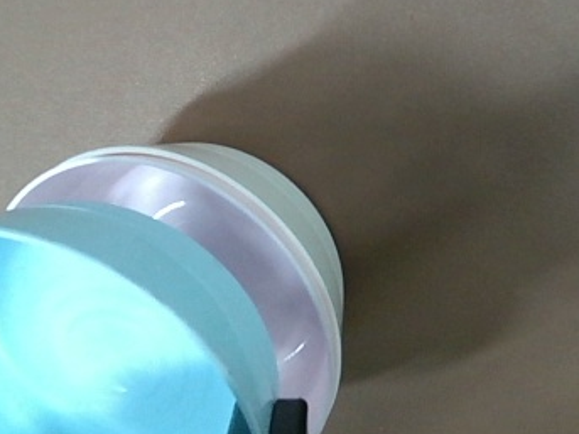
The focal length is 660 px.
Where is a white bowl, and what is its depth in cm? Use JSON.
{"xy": [297, 233], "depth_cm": 19.6}
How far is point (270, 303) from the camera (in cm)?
20.5
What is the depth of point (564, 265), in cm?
20.6
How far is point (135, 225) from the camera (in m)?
0.15
